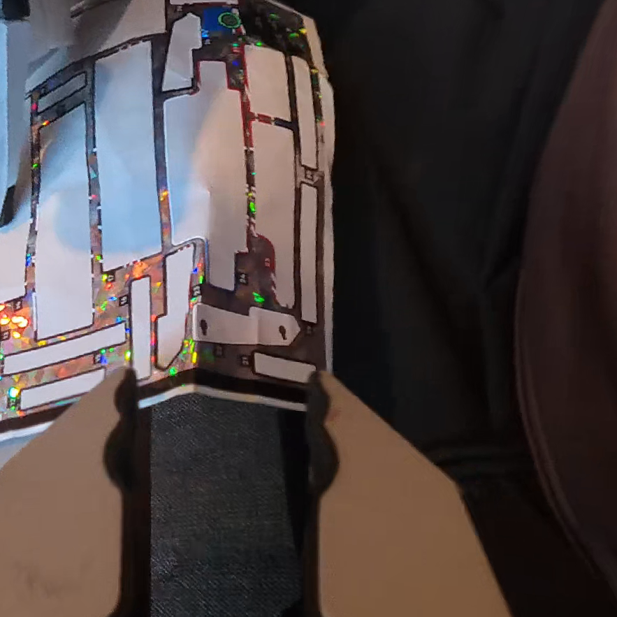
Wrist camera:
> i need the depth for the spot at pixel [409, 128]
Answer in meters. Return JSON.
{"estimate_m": 0.261}
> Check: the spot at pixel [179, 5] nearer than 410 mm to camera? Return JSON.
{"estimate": true}
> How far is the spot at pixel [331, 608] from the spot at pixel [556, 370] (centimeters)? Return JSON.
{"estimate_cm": 12.3}
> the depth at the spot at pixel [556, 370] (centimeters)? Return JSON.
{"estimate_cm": 17.1}
